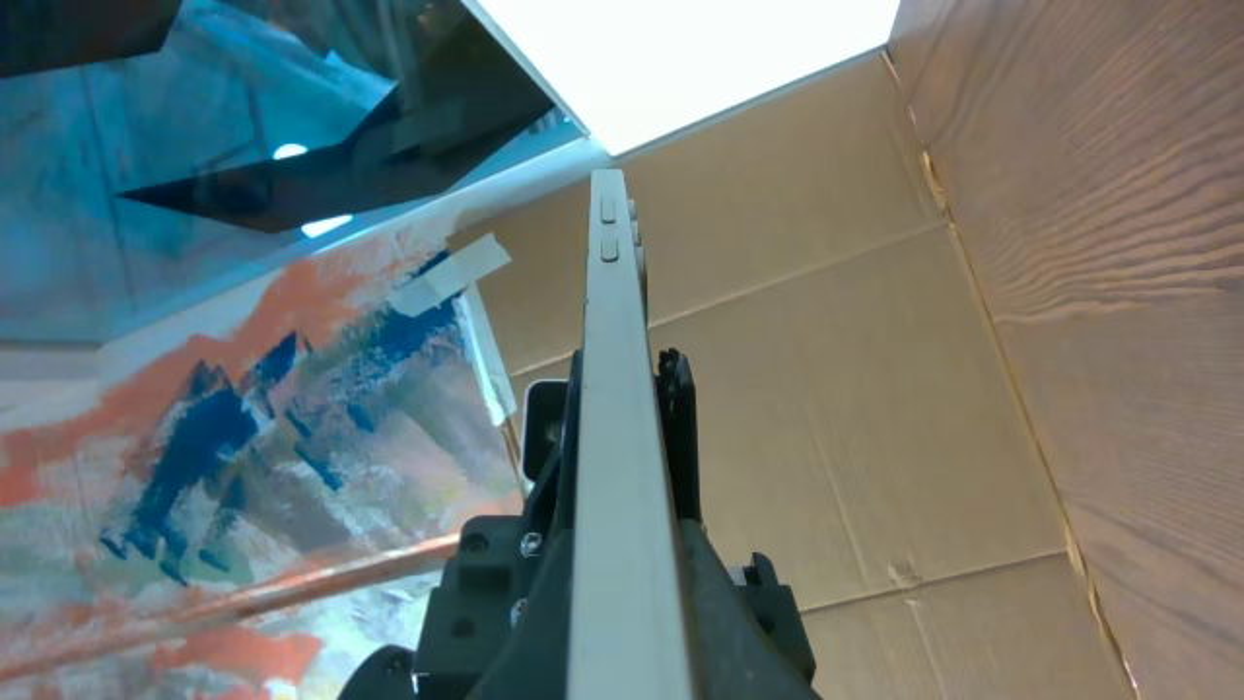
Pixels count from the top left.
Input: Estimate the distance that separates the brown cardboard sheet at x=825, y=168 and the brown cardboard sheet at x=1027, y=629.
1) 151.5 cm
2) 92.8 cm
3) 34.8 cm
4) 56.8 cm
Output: 4
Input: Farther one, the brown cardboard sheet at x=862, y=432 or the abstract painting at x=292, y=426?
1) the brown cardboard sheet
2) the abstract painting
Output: 2
